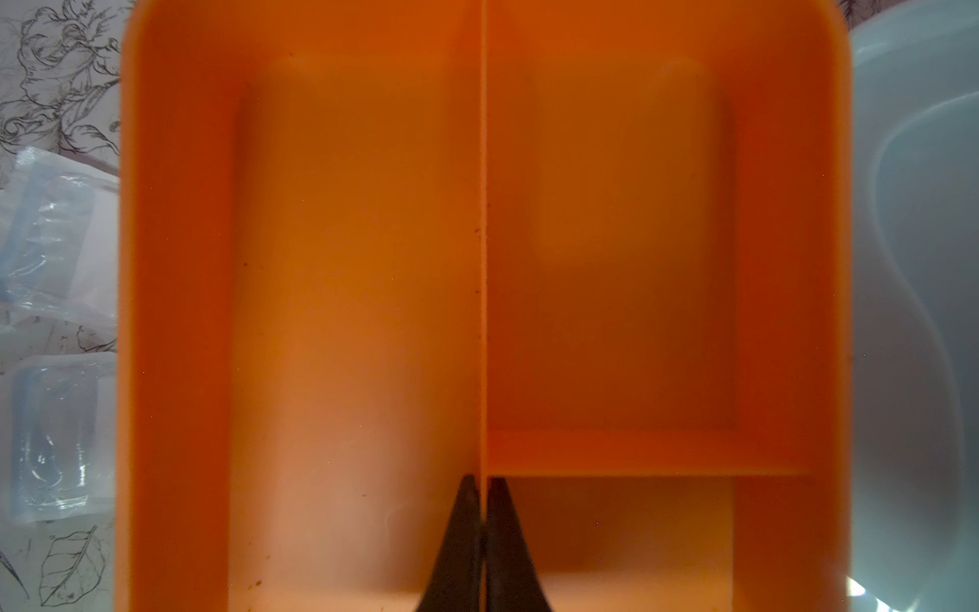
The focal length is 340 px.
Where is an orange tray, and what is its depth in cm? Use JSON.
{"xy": [443, 209], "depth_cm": 10.0}
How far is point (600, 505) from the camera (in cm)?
10.2
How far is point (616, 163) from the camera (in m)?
0.099
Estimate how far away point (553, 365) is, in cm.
10.2
